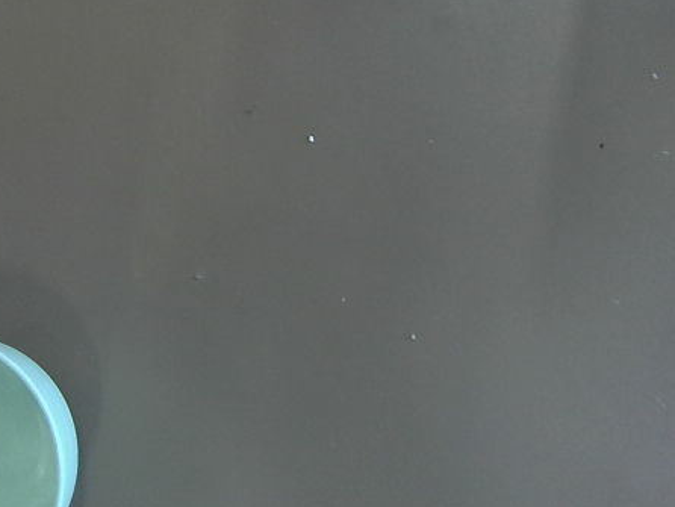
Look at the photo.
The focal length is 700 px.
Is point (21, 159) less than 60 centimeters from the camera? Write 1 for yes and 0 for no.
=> 1
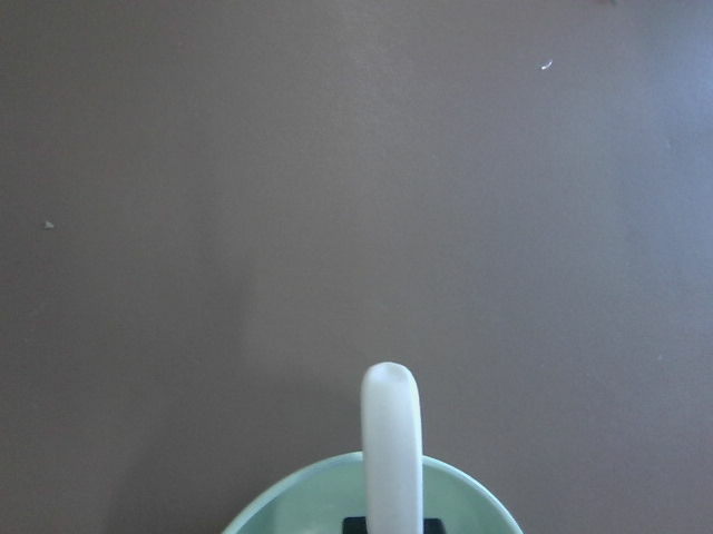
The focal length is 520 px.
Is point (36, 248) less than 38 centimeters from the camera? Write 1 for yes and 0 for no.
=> 1
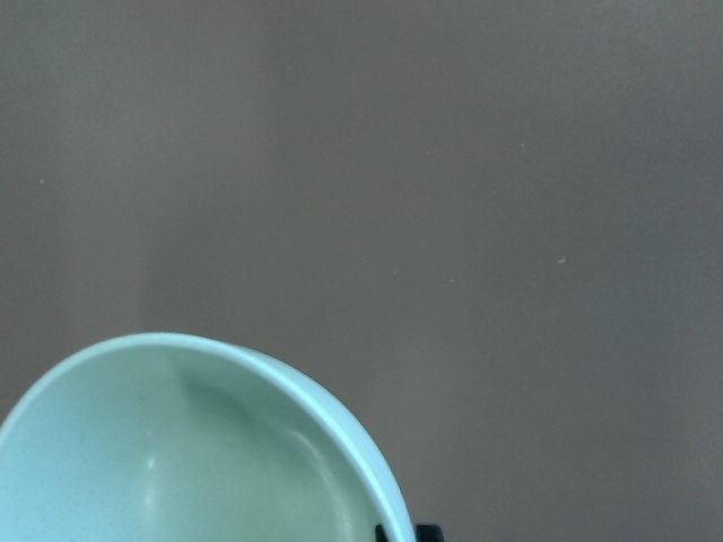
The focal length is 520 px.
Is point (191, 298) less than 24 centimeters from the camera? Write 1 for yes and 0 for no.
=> 0
